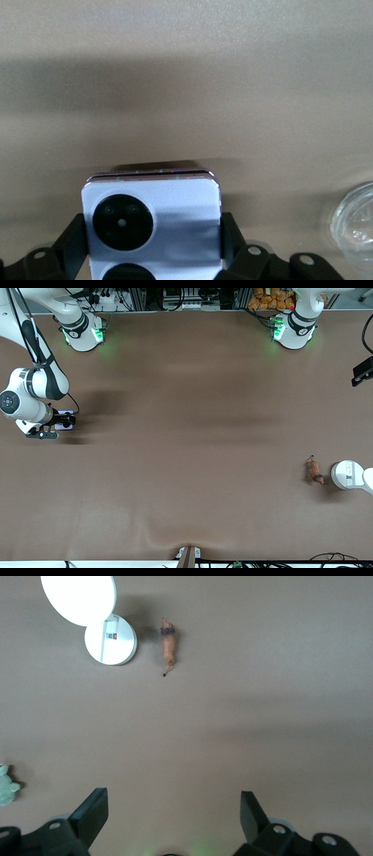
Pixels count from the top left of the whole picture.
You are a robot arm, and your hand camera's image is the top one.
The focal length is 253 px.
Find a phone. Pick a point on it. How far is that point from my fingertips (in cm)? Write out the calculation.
Where the fingertips would meet: pixel (154, 221), depth ~ 16.4 cm
Phone: pixel (151, 229), depth ~ 13.2 cm
Ahead = object depth - fingertip depth = 13.2 - 16.4 = -3.2 cm
Right of the fingertips ~ 0.0 cm
Down from the fingertips ~ -0.7 cm
Distance = sqrt(ahead**2 + right**2 + down**2) = sqrt((-3.2)**2 + 0.0**2 + (-0.7)**2) = 3.3 cm
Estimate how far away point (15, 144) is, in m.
0.148
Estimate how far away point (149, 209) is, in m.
0.133
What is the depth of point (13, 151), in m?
0.150
